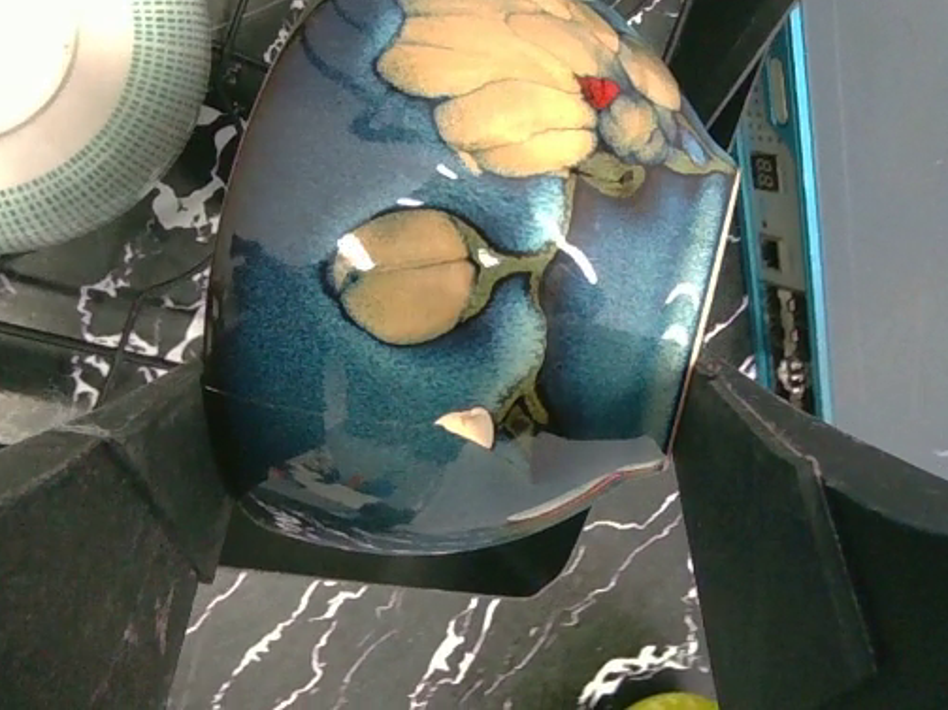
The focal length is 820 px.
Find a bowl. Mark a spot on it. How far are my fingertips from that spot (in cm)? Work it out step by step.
Where the fingertips would meet: at (457, 363), depth: about 14.9 cm
Bowl: at (485, 177), depth: about 11.1 cm
Forward = object depth - fingertip depth = 11.1 - 14.9 = -3.8 cm
Right of the fingertips: about 0.6 cm
Down from the fingertips: about -3.0 cm
Total distance = sqrt(forward^2 + right^2 + down^2) = sqrt((-3.8)^2 + 0.6^2 + (-3.0)^2) = 4.9 cm
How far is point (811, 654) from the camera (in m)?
0.083
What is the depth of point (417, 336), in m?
0.109
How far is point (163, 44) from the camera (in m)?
0.182
